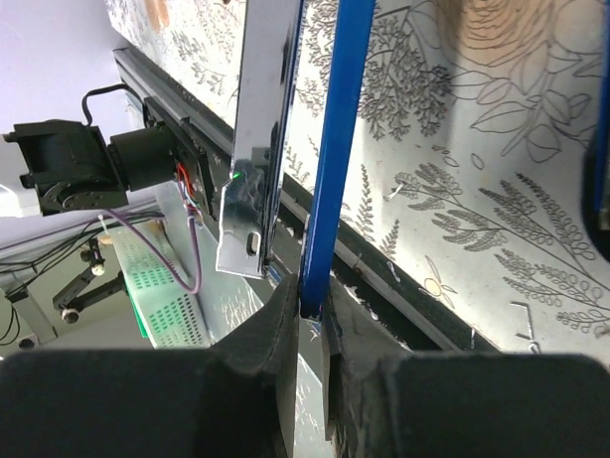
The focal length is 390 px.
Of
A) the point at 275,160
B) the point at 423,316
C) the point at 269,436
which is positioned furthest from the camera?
the point at 423,316

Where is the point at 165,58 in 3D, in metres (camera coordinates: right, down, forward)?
(-0.135, -0.165, 0.379)

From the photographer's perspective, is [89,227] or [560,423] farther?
[89,227]

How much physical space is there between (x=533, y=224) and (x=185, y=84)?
328 millimetres

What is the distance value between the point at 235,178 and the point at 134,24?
16.39 inches

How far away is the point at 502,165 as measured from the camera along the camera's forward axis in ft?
0.36

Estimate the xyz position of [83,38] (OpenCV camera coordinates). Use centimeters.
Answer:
(-34.3, -29.6, 60.9)

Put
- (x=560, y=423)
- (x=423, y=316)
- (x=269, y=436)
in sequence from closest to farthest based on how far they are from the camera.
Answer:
(x=560, y=423), (x=269, y=436), (x=423, y=316)

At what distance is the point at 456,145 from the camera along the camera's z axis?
0.12 metres

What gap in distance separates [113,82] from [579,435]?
0.77 meters

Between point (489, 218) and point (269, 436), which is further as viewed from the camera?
point (489, 218)

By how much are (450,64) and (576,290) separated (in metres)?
0.07

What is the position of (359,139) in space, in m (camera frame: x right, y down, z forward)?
(0.023, -0.038, 0.164)

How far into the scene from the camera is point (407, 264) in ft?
0.54

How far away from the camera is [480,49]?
10.5 cm

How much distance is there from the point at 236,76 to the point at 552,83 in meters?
0.20

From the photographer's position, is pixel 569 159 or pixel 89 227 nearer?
pixel 569 159

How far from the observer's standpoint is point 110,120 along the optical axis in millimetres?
688

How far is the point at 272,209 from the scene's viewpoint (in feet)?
0.45

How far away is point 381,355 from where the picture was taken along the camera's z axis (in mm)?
74

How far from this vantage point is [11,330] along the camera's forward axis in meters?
0.77

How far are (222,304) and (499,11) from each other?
522 millimetres

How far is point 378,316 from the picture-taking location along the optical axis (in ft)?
0.65
